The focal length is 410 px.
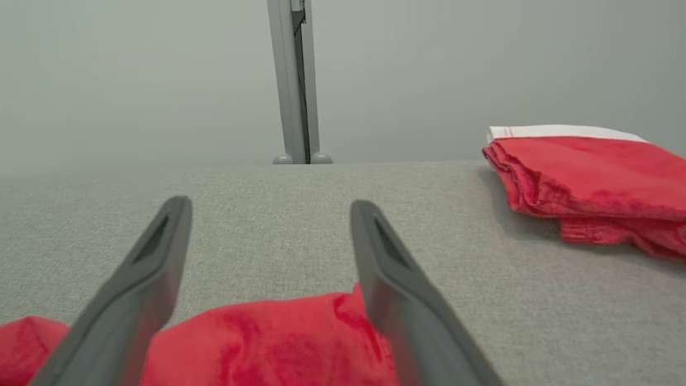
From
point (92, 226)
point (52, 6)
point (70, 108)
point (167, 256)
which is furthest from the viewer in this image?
point (70, 108)

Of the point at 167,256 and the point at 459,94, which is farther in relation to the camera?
the point at 459,94

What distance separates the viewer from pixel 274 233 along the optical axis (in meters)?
0.311

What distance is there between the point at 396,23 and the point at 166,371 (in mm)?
580

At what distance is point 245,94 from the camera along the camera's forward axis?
67.2 centimetres

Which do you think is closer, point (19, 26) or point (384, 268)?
point (384, 268)

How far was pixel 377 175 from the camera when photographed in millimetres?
406

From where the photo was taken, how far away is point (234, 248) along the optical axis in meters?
0.294

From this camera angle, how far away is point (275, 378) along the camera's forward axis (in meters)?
0.162

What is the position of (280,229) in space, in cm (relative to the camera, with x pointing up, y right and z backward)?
(-2.9, -5.0, -31.5)

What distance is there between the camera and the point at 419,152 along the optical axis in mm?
719

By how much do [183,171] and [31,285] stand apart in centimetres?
20.5

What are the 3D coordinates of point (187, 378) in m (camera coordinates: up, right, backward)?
(-0.076, -0.063, -0.158)

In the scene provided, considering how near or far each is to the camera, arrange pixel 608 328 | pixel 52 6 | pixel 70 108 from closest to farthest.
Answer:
pixel 608 328, pixel 52 6, pixel 70 108

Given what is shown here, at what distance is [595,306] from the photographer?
252mm

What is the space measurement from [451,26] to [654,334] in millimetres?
494

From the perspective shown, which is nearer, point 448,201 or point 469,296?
point 469,296

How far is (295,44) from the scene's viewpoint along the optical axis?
0.645 m

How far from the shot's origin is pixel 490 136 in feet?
1.320

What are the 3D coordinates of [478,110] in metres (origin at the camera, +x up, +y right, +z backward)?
(0.130, 0.208, -0.677)

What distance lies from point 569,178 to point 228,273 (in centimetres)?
23.5

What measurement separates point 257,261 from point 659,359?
22.8 centimetres

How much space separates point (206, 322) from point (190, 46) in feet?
1.886
